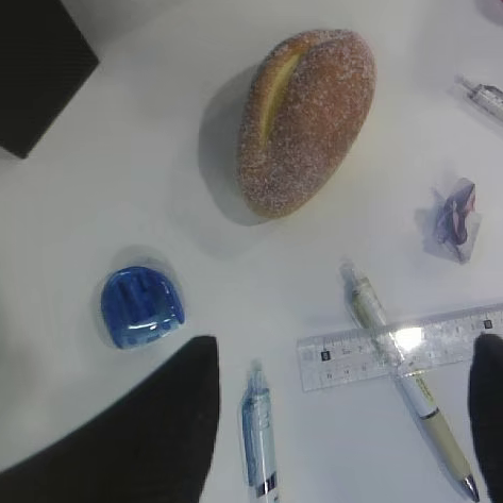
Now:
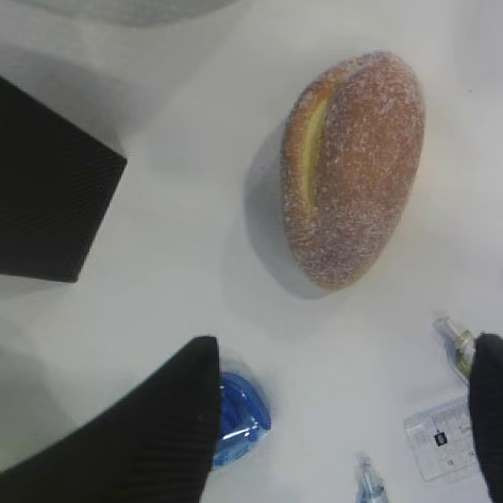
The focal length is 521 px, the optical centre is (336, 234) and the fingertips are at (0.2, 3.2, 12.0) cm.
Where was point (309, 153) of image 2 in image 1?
[274, 96]
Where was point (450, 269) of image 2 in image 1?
[363, 226]
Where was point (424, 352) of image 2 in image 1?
[327, 289]
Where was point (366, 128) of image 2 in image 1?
[327, 87]
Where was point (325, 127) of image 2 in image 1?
[293, 77]
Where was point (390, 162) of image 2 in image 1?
[340, 119]
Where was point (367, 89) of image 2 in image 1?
[334, 56]
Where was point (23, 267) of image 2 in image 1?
out of view
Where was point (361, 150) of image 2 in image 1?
[319, 103]
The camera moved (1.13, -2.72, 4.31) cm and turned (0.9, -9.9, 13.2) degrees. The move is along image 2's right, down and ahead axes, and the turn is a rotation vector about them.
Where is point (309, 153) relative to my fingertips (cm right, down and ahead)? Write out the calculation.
Match in image 1: (274, 96)
Lens distortion: small
Corrected for the turn = (274, 96) rotated by (-0.9, 9.9, -13.2) degrees = (335, 113)
Parallax in y = 113 - 153 = -40 px
Pixels from centre = 113 - 234 = -121 px
Depth = (focal length * move down - pixels from centre * move ahead) / parallax = (521 * (-2.72) - (-121) * 4.31) / (-40) = (-1417.12 - (-521.51)) / (-40) = -895.61 / (-40) = 22.4 cm
Right of the camera = (x - centre x) * depth / focal length = (309 - 336) * 22.4 / 521 = -1.2 cm
Down from the camera = (y - centre y) * depth / focal length = (153 - 234) * 22.4 / 521 = -3.5 cm
From the fingertips = (right, down, depth) - fingertips = (-1.2, -3.5, 22.4) - (0.2, 3.2, 12.0) = (-1.4, -6.7, 10.4) cm
Would the fingertips close on that exact spot? no
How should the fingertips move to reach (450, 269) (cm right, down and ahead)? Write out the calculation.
Match in image 1: (363, 226)
Lens distortion: small
Corrected for the turn = (363, 226) rotated by (-0.9, 9.9, -13.2) degrees = (452, 217)
Parallax in y = 217 - 269 = -52 px
Pixels from centre = 217 - 234 = -17 px
Depth = (focal length * move down - pixels from centre * move ahead) / parallax = (521 * (-2.72) - (-17) * 4.31) / (-52) = (-1417.12 - (-73.27)) / (-52) = -1343.85 / (-52) = 25.8 cm
Right of the camera = (x - centre x) * depth / focal length = (450 - 336) * 25.8 / 521 = 5.6 cm
Down from the camera = (y - centre y) * depth / focal length = (269 - 234) * 25.8 / 521 = 1.7 cm
From the fingertips = (right, down, depth) - fingertips = (5.6, 1.7, 25.8) - (0.2, 3.2, 12.0) = (5.4, -1.5, 13.8) cm
Would the fingertips close on that exact spot? no
